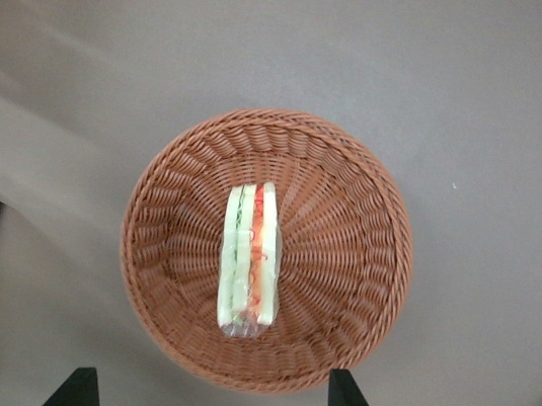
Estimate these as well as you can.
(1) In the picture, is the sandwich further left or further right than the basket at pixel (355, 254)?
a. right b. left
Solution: b.
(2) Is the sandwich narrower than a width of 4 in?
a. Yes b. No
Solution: a.
